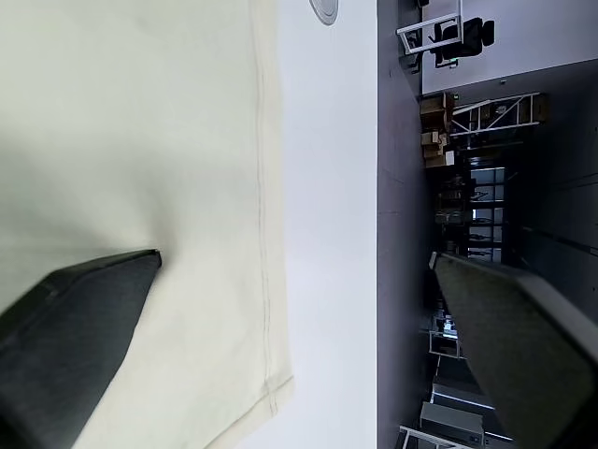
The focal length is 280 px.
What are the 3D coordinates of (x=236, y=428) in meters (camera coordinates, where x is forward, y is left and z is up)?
(0.140, 0.030, -0.092)

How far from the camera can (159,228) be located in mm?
101

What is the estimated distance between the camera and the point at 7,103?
6.7 cm

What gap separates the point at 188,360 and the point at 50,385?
62mm

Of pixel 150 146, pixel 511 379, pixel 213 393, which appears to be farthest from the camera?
pixel 213 393

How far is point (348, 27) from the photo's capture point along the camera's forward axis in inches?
10.18

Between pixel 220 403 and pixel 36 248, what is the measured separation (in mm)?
98

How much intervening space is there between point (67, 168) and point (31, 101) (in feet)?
0.058

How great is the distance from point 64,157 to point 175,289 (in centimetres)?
5.3

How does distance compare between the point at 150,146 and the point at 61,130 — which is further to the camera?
the point at 150,146

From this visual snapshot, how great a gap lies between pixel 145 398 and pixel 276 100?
15.6cm

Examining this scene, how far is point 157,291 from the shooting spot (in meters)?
0.100

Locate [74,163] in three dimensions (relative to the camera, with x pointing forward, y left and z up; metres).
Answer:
(0.080, 0.063, 0.022)

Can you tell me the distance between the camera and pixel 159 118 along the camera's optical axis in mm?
101

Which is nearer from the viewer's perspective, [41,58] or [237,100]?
[41,58]

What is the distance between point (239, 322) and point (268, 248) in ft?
0.141

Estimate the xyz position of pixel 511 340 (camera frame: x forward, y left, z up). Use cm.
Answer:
(6.2, -4.6, -2.2)

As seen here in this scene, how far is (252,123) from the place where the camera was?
14.7 cm

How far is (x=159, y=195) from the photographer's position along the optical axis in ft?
0.331

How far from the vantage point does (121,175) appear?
0.090 m

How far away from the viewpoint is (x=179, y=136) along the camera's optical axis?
0.355 ft

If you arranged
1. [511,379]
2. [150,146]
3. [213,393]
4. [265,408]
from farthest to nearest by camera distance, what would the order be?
[265,408], [213,393], [150,146], [511,379]
